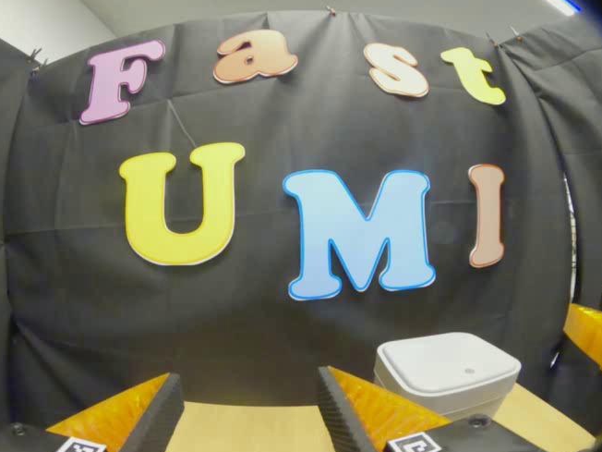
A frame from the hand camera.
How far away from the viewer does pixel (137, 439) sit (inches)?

roughly 2.6 in

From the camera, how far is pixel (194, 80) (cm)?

roughly 79.5 cm

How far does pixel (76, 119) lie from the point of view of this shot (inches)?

roughly 28.8 in

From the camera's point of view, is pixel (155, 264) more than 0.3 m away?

yes

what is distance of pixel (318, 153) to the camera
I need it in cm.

roughly 73.2 cm

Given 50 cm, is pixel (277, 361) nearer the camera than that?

no

